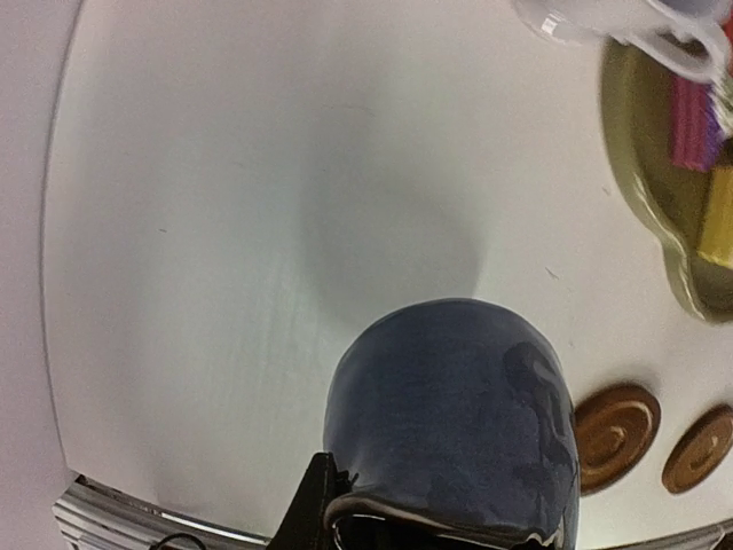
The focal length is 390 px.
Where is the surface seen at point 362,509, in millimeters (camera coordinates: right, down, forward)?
(1, 44, 63)

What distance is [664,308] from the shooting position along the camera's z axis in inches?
8.59

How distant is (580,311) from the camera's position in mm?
218

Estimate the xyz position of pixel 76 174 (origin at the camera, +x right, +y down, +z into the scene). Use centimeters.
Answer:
(-17.2, -5.8, 19.4)

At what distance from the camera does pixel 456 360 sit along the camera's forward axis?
0.101 meters

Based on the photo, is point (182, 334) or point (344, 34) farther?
point (182, 334)

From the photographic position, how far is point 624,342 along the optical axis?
225mm

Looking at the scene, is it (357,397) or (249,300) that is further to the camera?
(249,300)

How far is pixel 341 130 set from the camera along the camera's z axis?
190 mm

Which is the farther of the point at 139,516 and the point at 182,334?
the point at 139,516

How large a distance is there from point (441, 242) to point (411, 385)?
0.123 meters

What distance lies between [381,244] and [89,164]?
0.182 meters

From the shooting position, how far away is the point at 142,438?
0.245 meters

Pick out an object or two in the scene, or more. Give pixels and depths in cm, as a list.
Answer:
- small blue cup (452, 411): 8.5 cm

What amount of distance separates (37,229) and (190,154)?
0.422ft

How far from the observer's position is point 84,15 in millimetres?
166

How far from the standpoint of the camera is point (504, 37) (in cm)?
17.5

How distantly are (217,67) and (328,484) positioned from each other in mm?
198
